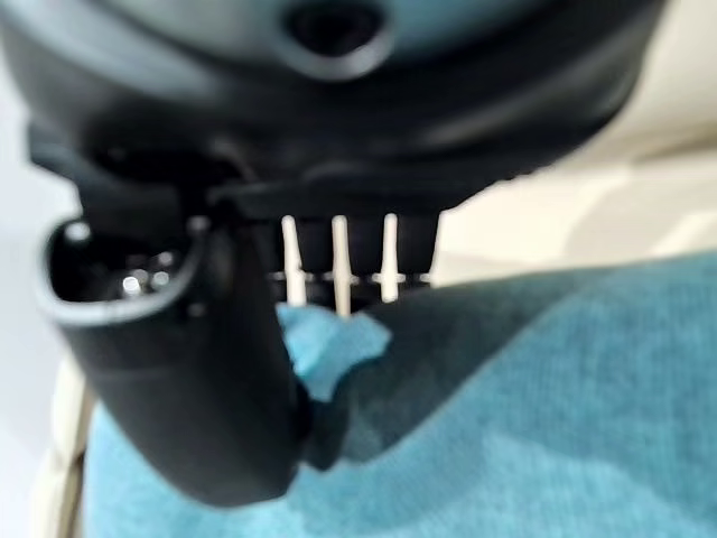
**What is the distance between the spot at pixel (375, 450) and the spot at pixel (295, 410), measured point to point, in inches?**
0.9 in

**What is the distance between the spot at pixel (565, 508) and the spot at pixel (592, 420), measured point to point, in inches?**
0.7 in

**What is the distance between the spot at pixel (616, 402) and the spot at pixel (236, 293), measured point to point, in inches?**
3.0 in

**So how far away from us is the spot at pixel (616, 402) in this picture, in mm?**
67 mm

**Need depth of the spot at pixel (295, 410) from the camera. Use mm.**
82 mm

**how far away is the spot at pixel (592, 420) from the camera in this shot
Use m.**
0.067 m

